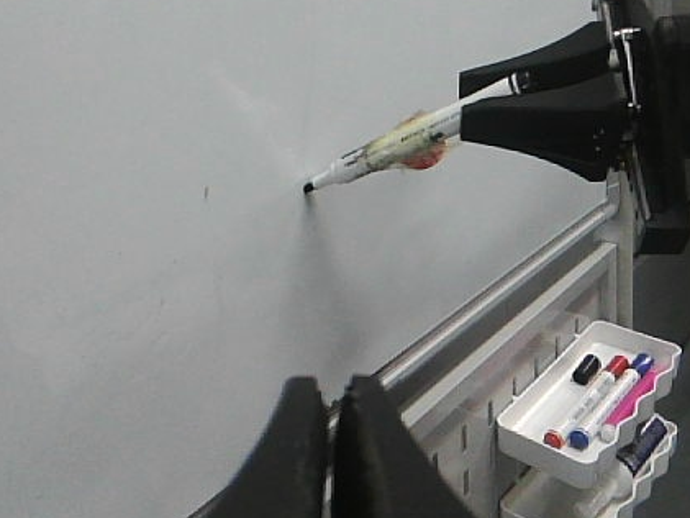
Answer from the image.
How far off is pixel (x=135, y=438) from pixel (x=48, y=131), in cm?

14.9 cm

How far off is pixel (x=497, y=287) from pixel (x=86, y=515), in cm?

36.2 cm

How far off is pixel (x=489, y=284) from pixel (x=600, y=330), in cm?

23.8 cm

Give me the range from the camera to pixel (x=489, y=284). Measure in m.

0.622 m

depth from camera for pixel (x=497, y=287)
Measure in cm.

63.0 cm

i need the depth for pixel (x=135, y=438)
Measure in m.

0.381 m

